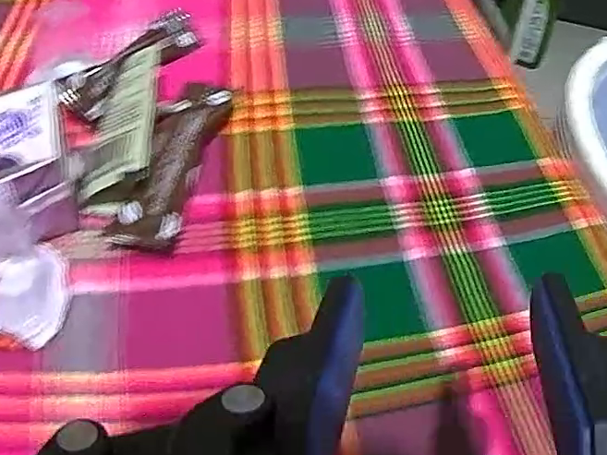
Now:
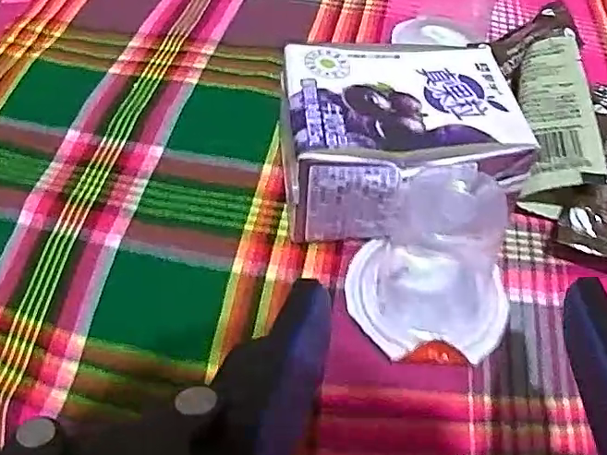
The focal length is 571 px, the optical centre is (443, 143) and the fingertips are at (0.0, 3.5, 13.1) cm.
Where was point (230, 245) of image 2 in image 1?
out of view
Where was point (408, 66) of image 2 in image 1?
out of view
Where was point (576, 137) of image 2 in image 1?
[132, 138]
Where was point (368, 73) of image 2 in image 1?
out of view
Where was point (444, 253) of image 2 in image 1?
[32, 260]
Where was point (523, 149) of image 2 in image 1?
[43, 164]
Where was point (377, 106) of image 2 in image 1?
out of view
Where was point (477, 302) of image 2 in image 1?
[47, 297]
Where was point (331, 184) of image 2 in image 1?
out of view
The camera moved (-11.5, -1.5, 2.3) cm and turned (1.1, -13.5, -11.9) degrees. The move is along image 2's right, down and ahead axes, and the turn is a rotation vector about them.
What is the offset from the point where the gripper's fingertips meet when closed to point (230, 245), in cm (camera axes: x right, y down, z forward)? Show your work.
Same point in image 1: out of view, so can't triangulate
Depth by eye ≈ 15.8 cm
Right of the camera ≈ -6.3 cm
Down from the camera ≈ 3.0 cm
From the fingertips = (right, down, depth) - fingertips = (-6.3, 3.0, 15.8) - (0.0, 3.5, 13.1) = (-6.3, -0.5, 2.7) cm
Between the fingers? no
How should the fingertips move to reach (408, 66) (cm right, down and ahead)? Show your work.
Same point in image 1: out of view, so can't triangulate
Depth by eye ≈ 17.6 cm
Right of the camera = (x - centre x) * depth / focal length = (408 - 443) * 17.6 / 571 = -1.1 cm
Down from the camera = (y - centre y) * depth / focal length = (66 - 143) * 17.6 / 571 = -2.4 cm
From the fingertips = (right, down, depth) - fingertips = (-1.1, -2.4, 17.6) - (0.0, 3.5, 13.1) = (-1.1, -5.9, 4.5) cm
Between the fingers? no
